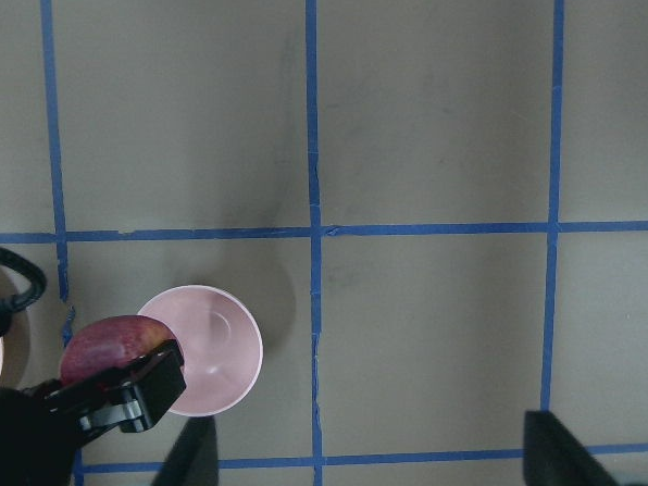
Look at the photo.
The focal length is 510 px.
The spot at (424, 134) lies at roughly 48.6 centimetres from the camera.
Along the camera's viewing axis, the spot at (34, 204) is 48.0 centimetres out.
The spot at (373, 179) has a depth from the camera of 48.9 centimetres.
The distance from the camera to the spot at (597, 213) is 50.1 centimetres.
From the viewpoint of this photo, the spot at (567, 166) is 49.4 centimetres away.
The spot at (563, 156) lies at roughly 49.3 centimetres from the camera.
The spot at (449, 477) sits 53.0 centimetres from the camera.
The spot at (424, 134) and the spot at (567, 166) sit about 14.6 centimetres from each other.
